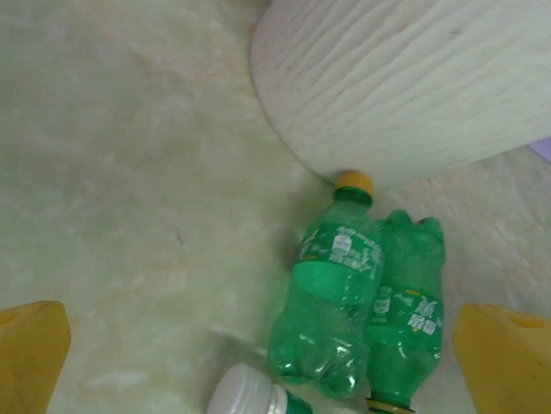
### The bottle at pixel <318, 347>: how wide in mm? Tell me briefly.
That'd be about 58 mm.

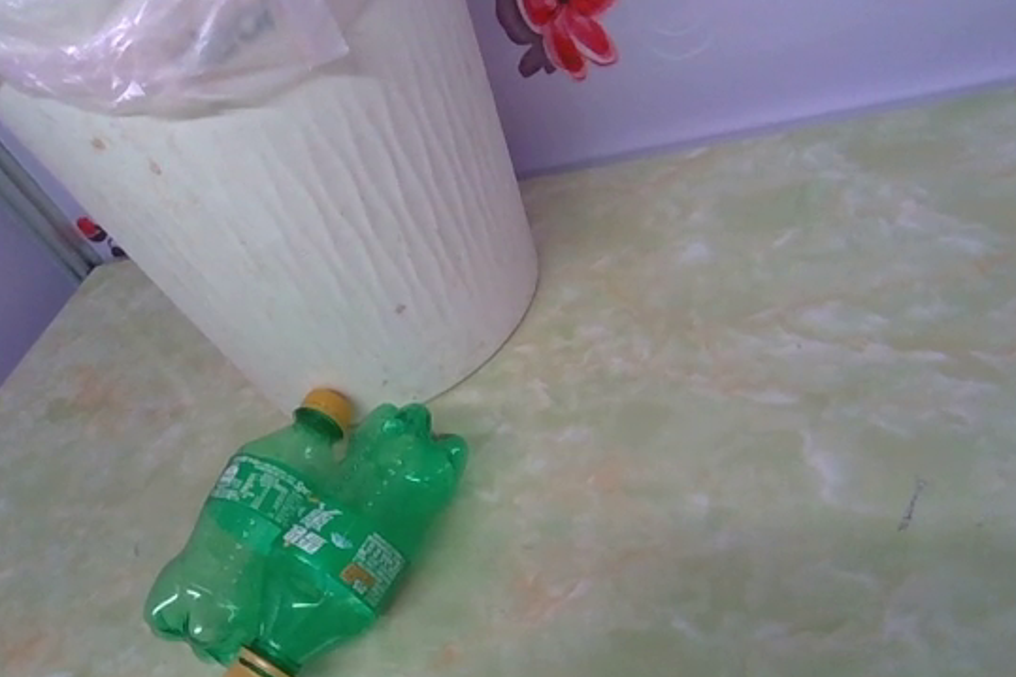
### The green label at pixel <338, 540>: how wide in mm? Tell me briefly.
That'd be about 29 mm.

